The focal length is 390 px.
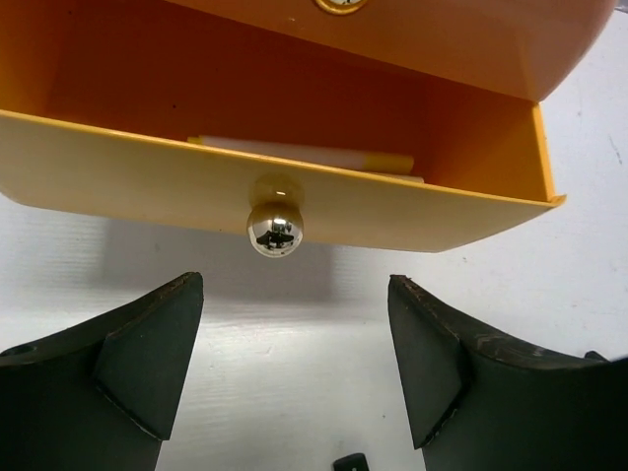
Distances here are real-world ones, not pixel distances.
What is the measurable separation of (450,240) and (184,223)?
0.130 metres

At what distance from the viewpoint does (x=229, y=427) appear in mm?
255

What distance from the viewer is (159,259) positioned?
0.269m

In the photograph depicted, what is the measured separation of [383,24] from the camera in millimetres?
127

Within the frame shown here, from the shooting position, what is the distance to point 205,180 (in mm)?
136

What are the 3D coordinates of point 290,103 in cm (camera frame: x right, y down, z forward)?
(-1.3, -7.1, 20.9)

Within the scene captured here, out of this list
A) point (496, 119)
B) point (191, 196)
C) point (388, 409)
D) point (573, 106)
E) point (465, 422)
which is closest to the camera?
point (465, 422)

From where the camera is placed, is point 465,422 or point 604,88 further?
point 604,88

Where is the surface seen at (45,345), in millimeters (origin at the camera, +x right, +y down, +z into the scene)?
(-55, 23, 77)

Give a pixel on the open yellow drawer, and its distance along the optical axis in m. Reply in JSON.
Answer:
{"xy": [413, 211], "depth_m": 0.160}

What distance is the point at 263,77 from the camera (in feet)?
0.681

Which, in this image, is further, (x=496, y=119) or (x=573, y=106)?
(x=573, y=106)

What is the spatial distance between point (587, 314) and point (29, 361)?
44.7cm

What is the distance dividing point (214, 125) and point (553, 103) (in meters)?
0.420

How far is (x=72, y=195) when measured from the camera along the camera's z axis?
0.497ft

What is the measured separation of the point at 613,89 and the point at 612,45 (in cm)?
7.1

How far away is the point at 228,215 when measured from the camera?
0.552 feet

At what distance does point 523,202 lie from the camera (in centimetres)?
15.0
